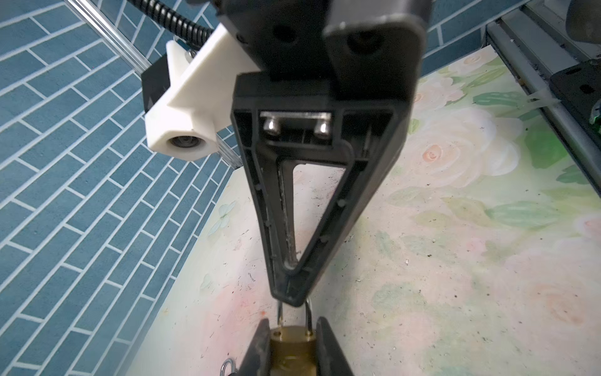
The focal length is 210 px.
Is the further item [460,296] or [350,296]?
[350,296]

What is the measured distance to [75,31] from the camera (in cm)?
51.4

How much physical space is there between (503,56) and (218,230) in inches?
25.32

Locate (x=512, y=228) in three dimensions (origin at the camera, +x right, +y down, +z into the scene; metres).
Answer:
(0.209, 0.020, 0.199)

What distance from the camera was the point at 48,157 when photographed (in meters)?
0.437

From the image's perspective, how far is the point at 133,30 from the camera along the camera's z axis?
0.548 m

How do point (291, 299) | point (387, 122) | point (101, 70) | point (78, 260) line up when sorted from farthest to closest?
point (101, 70) > point (78, 260) > point (291, 299) > point (387, 122)

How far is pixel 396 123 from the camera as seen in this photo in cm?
6.2

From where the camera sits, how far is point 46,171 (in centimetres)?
43.2

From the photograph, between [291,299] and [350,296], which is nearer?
[291,299]

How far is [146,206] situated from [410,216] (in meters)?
0.613

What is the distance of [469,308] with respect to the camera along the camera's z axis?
0.185m

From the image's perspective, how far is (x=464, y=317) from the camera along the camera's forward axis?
184mm

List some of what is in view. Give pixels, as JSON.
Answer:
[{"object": "shackle", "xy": [309, 315]}, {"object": "wire ring", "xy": [228, 366]}]

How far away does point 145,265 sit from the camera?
537mm

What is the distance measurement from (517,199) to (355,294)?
0.187 meters

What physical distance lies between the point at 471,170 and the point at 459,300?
149mm

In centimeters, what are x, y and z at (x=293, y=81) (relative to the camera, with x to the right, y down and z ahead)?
(0.0, -4.0, 7.3)
